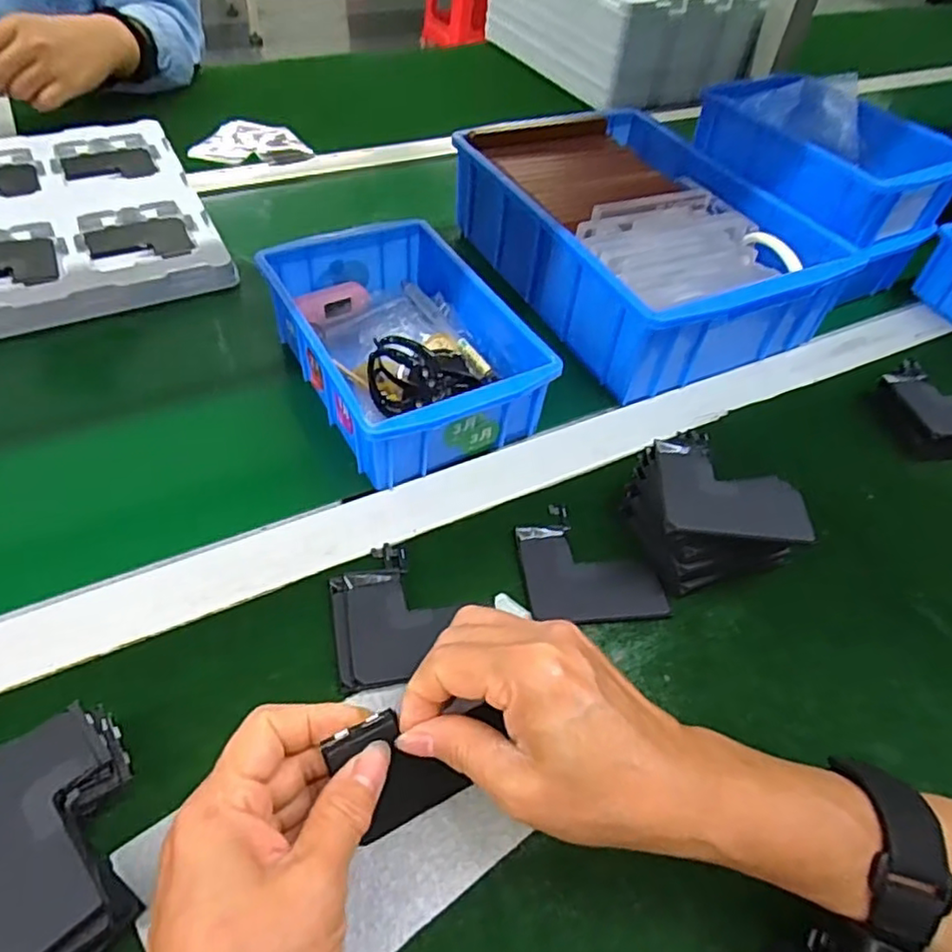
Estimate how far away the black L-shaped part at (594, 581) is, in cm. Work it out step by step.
Endpoints: (523, 582), (659, 583)
Physical size ~ 7.9 cm
Size in the image = sqrt((659 - 523)**2 + (583 - 582)**2) = 136 px
Focal length ~ 650 px
Distance from the camera = focal length * physical size / size in the image = 650 * 7.9 / 136 = 37.8 cm
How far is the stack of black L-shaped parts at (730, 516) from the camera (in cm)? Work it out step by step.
Endpoints: (636, 539), (794, 487)
Physical size ~ 9.6 cm
Size in the image = sqrt((794 - 636)**2 + (539 - 487)**2) = 166 px
Distance from the camera = focal length * physical size / size in the image = 650 * 9.6 / 166 = 37.6 cm
